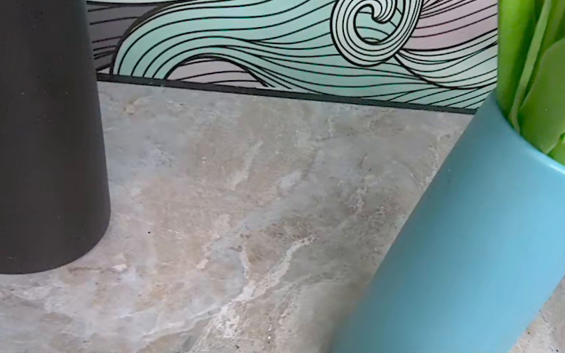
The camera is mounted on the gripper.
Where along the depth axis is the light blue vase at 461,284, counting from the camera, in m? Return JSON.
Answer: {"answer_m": 0.218}
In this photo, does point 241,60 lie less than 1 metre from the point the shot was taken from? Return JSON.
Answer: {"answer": true}
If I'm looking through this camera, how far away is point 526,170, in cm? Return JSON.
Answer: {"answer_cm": 18.1}
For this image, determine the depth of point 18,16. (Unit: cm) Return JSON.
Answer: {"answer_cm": 26.6}
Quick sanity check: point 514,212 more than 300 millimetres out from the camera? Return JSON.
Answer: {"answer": false}
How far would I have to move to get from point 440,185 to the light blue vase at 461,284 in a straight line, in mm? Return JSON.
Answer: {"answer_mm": 48}
